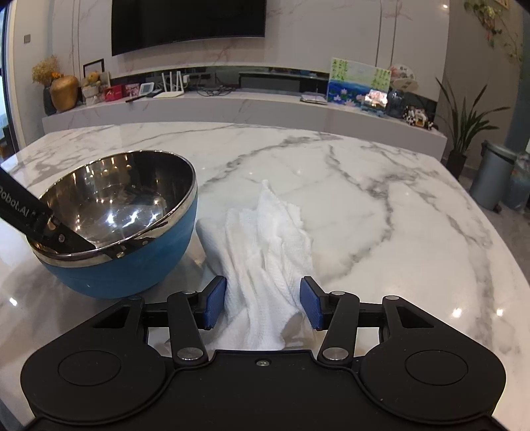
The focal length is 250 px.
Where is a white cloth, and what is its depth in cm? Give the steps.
Pixel: (260, 247)
Opposite edges: (211, 268), (312, 263)
Apparent size = sqrt((312 - 211)^2 + (268 - 263)^2) = 101 px
Physical size ≈ 6.2 cm
Distance from the camera = focal length * physical size / apparent size = 250 * 6.2 / 101 = 15.3 cm
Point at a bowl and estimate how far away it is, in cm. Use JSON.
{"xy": [133, 202], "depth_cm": 18.0}
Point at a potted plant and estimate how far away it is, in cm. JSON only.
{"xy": [464, 126], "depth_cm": 111.4}
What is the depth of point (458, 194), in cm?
33.1
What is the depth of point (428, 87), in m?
1.215
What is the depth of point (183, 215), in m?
0.123
